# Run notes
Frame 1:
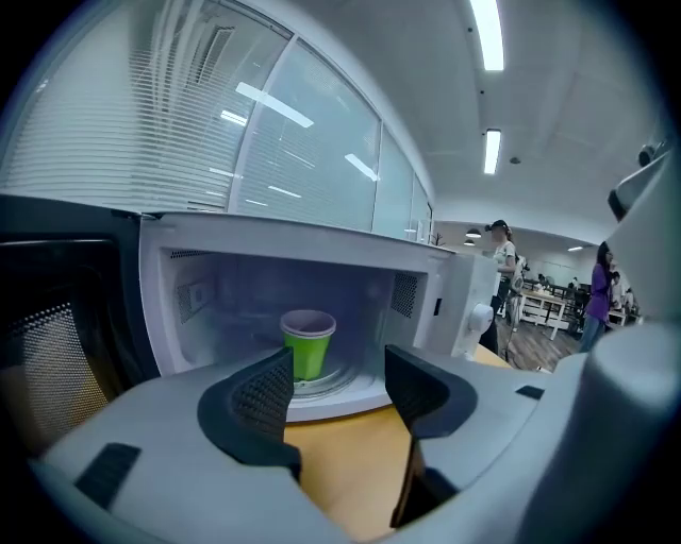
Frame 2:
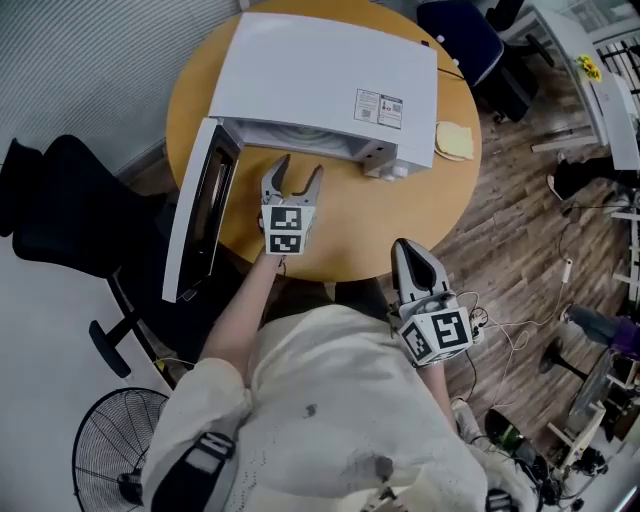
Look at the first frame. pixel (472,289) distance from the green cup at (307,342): 23 cm.
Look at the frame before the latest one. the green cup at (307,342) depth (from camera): 19 cm.
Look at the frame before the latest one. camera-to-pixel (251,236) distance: 12 cm.
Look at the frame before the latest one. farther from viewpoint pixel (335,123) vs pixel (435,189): Pixel (435,189).
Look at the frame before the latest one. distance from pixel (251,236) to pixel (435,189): 515 cm.
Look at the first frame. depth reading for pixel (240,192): 58 cm.
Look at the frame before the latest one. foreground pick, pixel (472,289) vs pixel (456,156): Pixel (472,289).
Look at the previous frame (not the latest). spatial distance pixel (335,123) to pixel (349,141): 18 cm.
